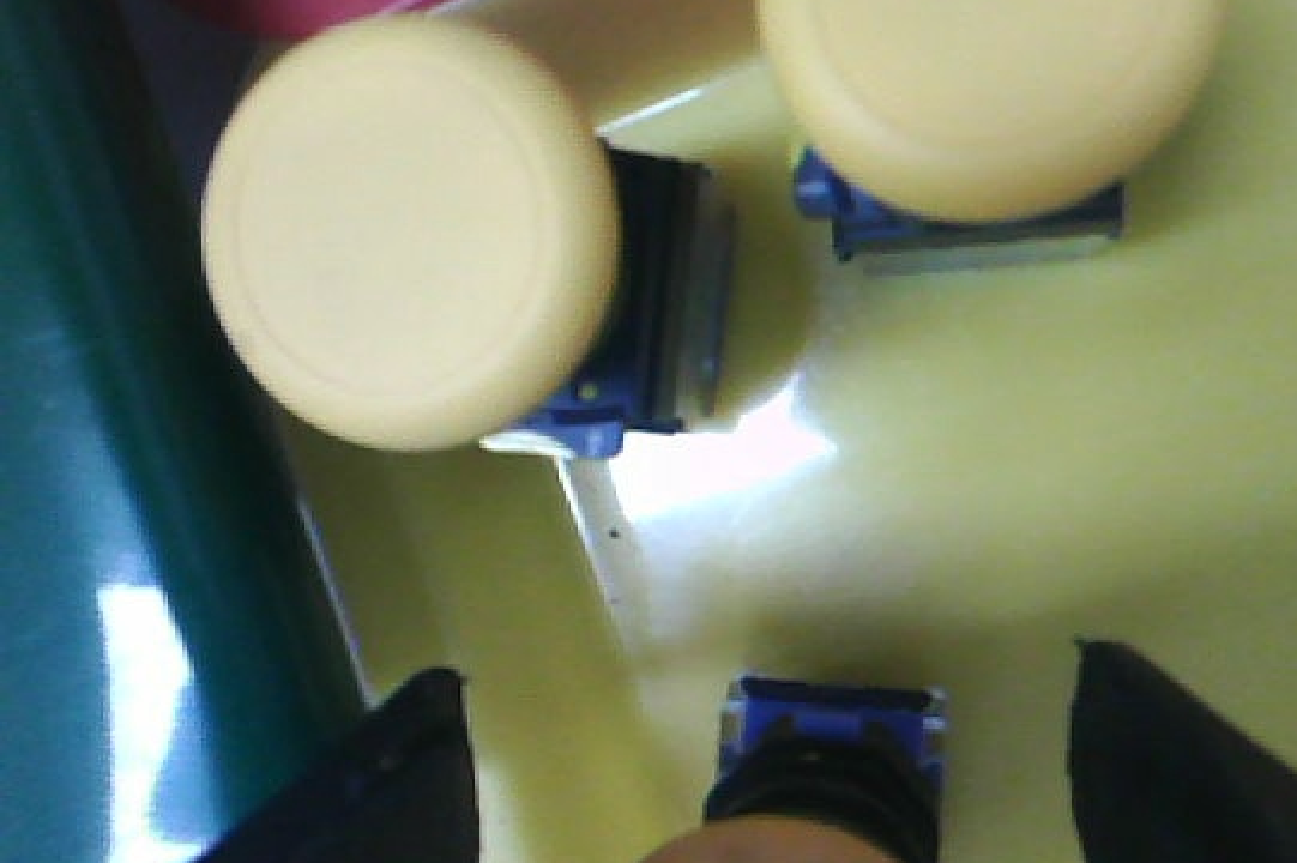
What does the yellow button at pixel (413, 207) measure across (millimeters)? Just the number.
38
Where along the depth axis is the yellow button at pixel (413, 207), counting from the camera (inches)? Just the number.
4.1
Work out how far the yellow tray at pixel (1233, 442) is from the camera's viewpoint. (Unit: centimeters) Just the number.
16.9
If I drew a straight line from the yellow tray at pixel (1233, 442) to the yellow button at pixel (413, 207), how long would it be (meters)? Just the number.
0.119
